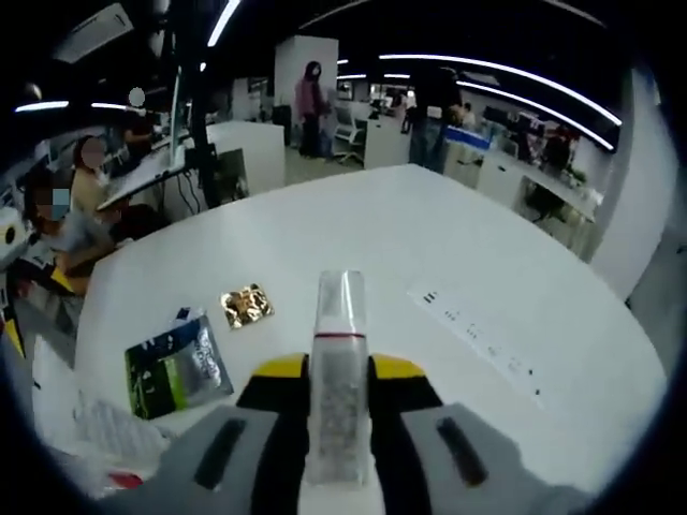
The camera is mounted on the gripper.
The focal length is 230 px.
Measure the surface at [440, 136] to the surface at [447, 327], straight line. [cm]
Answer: 204.0 centimetres
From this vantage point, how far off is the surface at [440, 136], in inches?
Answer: 67.9 inches
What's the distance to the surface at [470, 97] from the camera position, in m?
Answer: 3.240 metres
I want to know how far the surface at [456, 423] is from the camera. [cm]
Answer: 5.1 centimetres
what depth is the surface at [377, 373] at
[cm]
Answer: 9.1 centimetres
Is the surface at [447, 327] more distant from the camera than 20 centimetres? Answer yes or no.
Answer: yes
